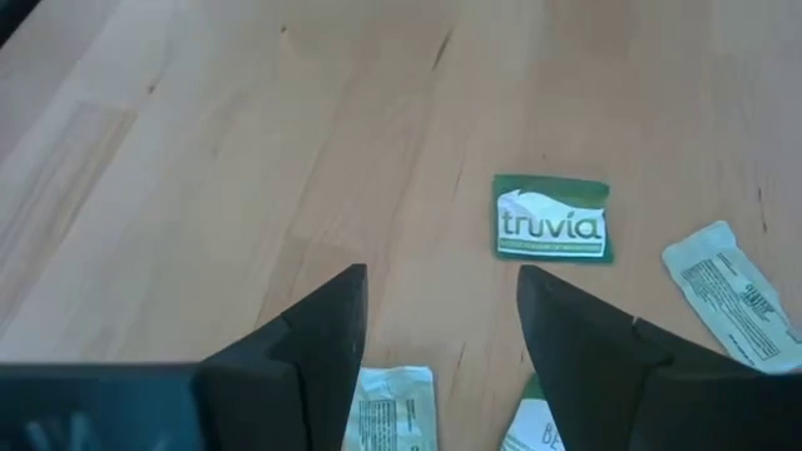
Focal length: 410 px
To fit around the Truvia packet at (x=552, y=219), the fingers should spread 4.9 cm.
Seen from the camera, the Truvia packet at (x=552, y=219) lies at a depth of 17.9 cm.
